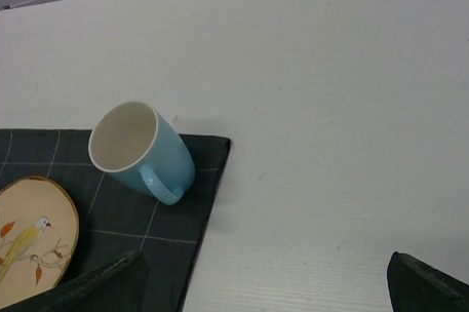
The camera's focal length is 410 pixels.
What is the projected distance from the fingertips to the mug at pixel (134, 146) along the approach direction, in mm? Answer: ~253 millimeters
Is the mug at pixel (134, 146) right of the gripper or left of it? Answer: left
